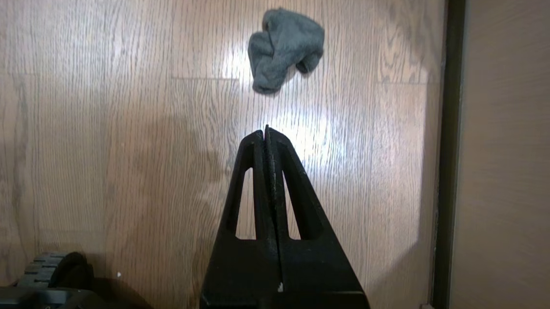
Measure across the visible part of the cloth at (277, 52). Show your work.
Physical size ~ 12.9 cm
Edges: (249, 38), (314, 70)
Size in pixels = sqrt((314 - 249)**2 + (70 - 38)**2) = 72 px
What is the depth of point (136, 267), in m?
0.597
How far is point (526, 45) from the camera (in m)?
0.400
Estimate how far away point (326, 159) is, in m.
0.585
